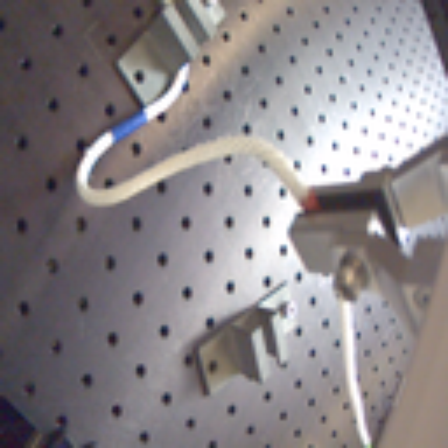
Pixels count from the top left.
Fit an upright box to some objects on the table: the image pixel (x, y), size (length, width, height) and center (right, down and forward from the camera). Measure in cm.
gray metal bracket: [257, 337]; [8.9, 3.3, 2.9]; [2.6, 6.4, 26.0] cm

